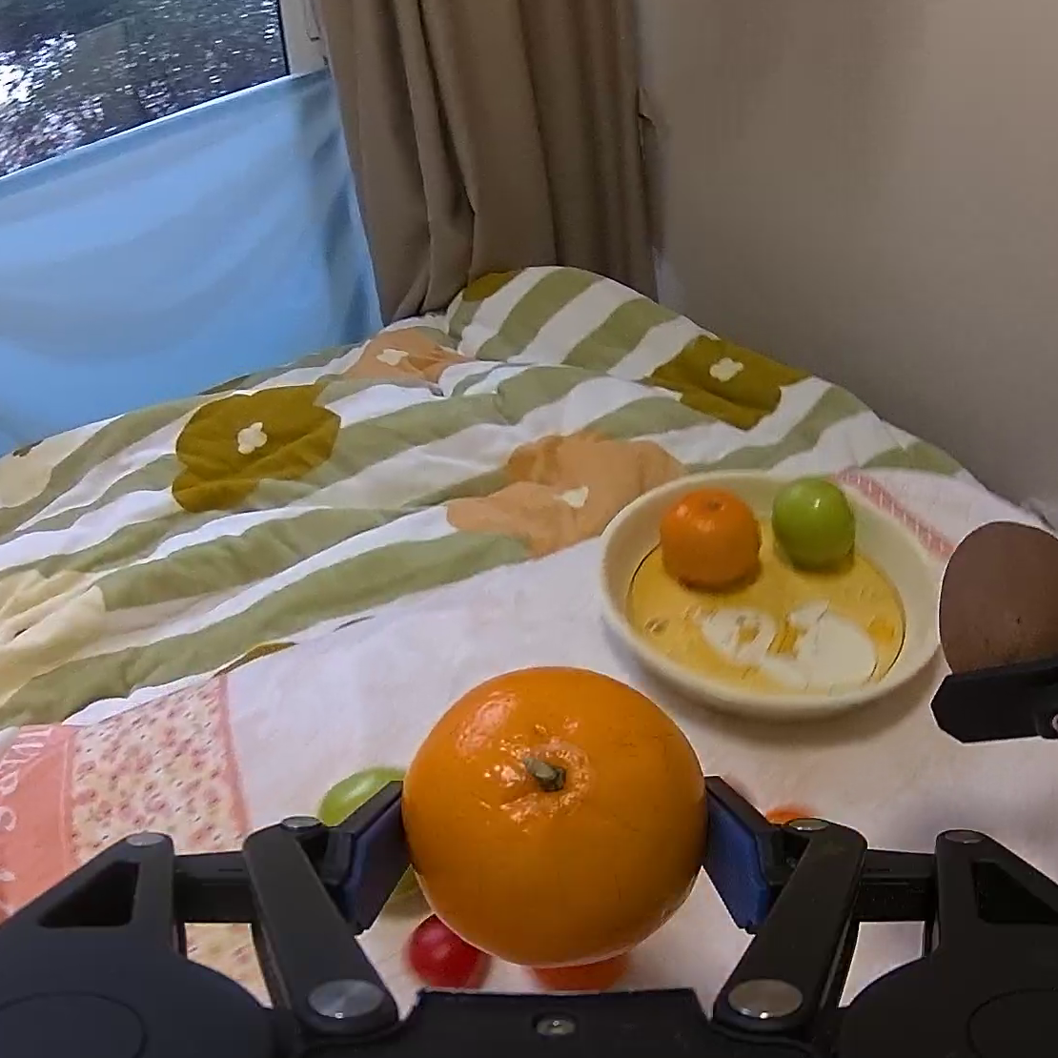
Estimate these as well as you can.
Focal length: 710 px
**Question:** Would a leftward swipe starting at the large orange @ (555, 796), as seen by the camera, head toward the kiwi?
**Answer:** No

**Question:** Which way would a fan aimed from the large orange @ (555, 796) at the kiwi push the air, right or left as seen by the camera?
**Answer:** Right

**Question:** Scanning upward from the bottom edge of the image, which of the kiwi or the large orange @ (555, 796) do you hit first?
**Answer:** The large orange

